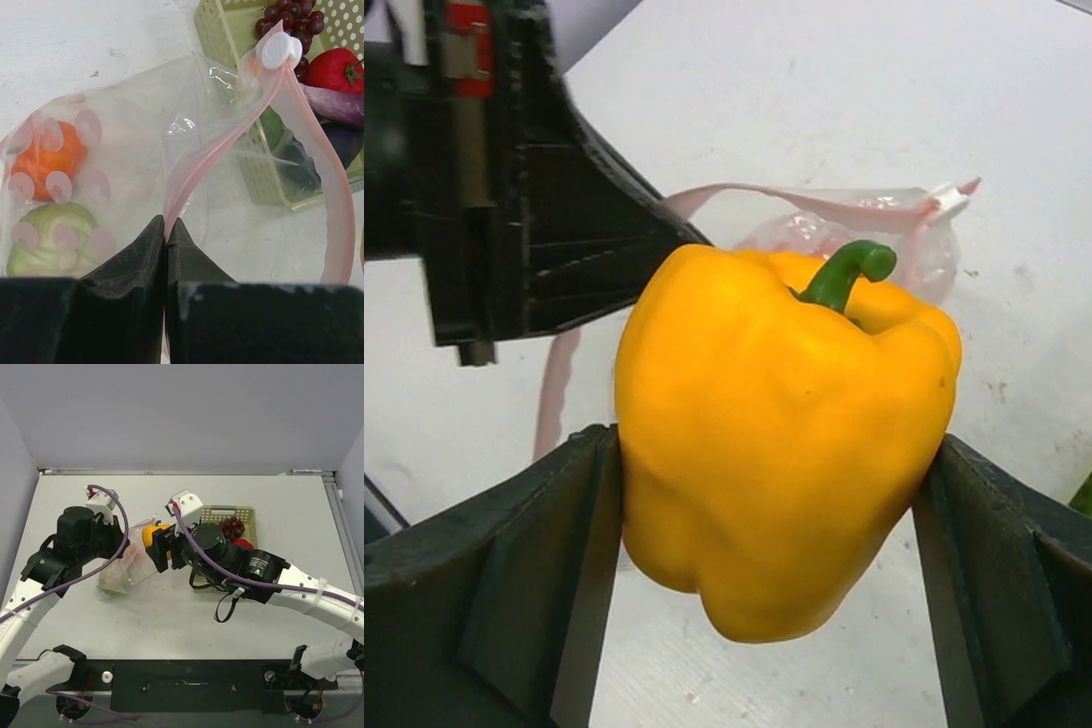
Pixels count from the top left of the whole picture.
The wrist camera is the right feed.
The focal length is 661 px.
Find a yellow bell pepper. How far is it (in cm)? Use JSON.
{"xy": [782, 426], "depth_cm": 12.2}
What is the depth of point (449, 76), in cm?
14.5
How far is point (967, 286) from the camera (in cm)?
50.5
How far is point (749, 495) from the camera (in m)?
0.128
